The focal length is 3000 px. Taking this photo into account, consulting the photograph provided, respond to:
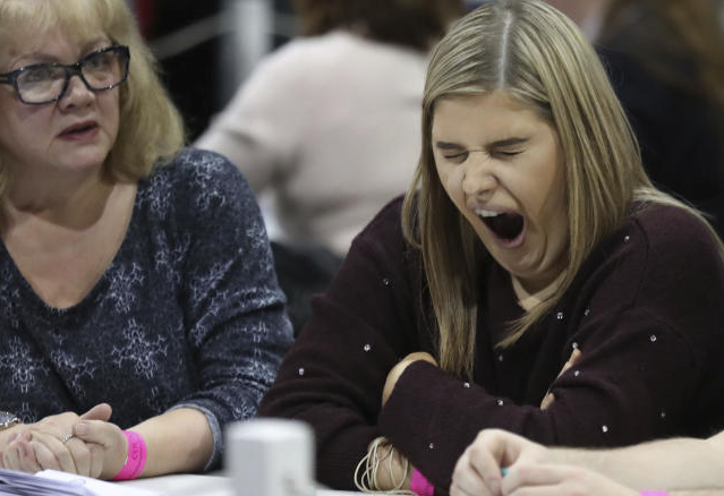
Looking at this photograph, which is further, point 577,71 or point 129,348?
point 129,348

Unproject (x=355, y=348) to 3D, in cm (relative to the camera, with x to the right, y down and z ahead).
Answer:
(-1, 14, 412)

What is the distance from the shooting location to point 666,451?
3496 millimetres

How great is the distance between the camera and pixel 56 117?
4377 millimetres

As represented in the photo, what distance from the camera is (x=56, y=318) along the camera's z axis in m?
4.45

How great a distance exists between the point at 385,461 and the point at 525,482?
74cm

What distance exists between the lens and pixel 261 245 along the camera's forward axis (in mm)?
4600

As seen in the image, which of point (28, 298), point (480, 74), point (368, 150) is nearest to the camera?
point (480, 74)

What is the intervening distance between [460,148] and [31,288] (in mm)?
907

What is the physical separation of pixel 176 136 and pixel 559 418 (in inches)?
49.9

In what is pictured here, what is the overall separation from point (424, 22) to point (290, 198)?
0.58 m

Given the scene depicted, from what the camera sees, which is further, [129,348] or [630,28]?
[630,28]

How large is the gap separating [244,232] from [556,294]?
78cm

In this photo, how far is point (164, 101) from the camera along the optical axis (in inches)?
186

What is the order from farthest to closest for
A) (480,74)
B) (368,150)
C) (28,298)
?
(368,150) → (28,298) → (480,74)

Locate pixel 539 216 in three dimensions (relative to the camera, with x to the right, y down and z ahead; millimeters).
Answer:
(227, -40, 3835)

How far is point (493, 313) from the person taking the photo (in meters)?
4.08

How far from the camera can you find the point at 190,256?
4.57 meters

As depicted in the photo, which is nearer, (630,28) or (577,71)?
(577,71)

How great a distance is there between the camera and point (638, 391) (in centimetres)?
371

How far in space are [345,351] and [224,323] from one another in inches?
16.5

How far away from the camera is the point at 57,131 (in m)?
4.39

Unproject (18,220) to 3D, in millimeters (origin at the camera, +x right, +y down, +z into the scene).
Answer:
(-523, -42, 4566)
